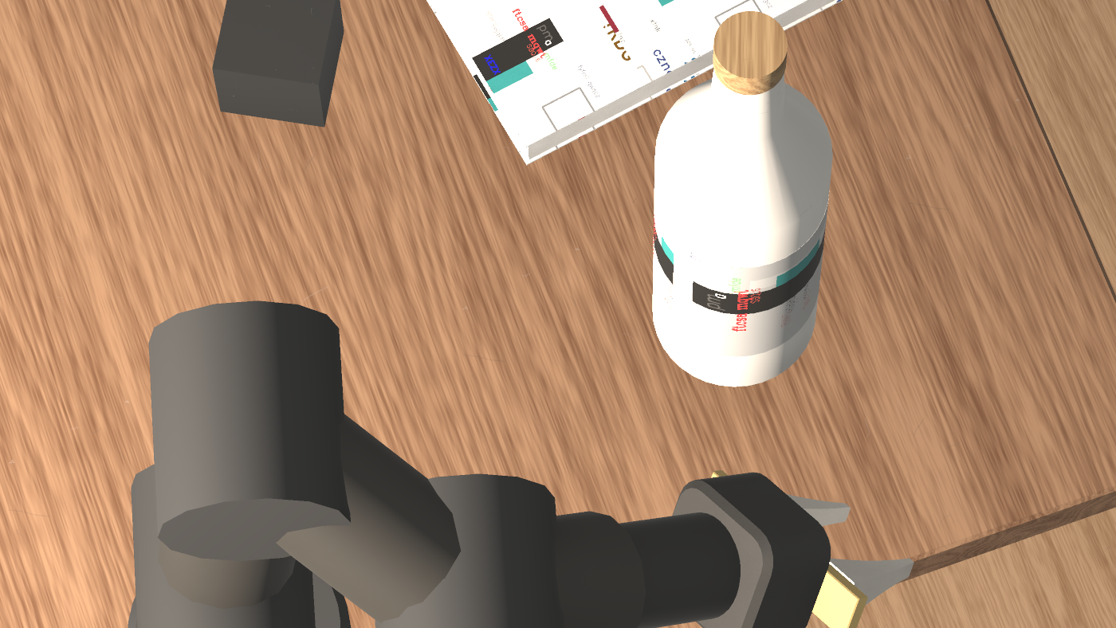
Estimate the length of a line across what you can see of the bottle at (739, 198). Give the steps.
Physical size ≈ 7.4 cm
Opposite edges: (654, 190), (826, 207)
Apparent size = sqrt((826 - 654)^2 + (207 - 190)^2) = 173 px
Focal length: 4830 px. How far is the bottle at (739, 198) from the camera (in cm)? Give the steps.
Depth = focal length * physical size / apparent size = 4830 * 7.4 / 173 = 206.6 cm
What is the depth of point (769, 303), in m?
2.133
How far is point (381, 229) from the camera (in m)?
2.257
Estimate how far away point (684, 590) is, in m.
1.996
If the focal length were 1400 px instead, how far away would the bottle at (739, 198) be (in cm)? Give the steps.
Depth = focal length * physical size / apparent size = 1400 * 7.4 / 173 = 59.9 cm
